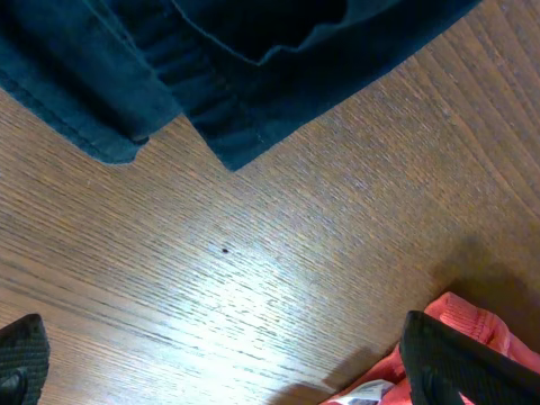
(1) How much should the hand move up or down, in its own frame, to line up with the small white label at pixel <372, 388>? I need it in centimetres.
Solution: Down by 12.6 cm
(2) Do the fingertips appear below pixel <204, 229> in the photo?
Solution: Yes
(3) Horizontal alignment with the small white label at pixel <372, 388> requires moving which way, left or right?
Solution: Right
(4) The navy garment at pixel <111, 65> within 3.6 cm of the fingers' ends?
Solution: No
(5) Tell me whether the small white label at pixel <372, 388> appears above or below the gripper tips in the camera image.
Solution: Below
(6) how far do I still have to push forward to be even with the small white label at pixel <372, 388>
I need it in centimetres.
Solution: 7.8 cm
